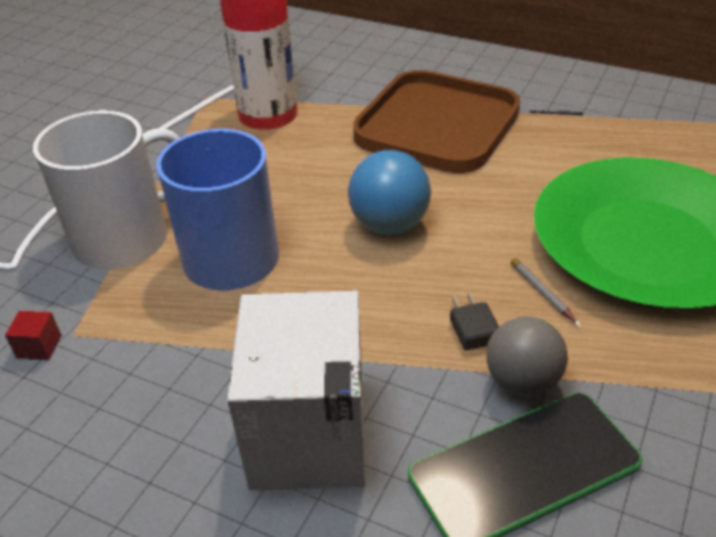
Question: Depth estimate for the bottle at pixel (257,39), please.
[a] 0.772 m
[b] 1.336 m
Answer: a

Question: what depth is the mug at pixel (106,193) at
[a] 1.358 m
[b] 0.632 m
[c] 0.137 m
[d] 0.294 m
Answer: b

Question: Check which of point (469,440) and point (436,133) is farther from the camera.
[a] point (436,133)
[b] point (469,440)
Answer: a

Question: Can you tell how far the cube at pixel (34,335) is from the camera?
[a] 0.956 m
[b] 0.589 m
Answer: b

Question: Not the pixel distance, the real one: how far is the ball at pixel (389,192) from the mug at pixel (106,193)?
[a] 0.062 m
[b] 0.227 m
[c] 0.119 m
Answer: b

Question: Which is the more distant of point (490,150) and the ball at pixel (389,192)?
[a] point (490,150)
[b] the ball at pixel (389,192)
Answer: a

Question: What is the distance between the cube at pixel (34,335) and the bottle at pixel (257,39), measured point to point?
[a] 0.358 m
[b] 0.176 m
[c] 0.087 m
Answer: a

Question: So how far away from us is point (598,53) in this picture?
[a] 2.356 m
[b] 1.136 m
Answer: b

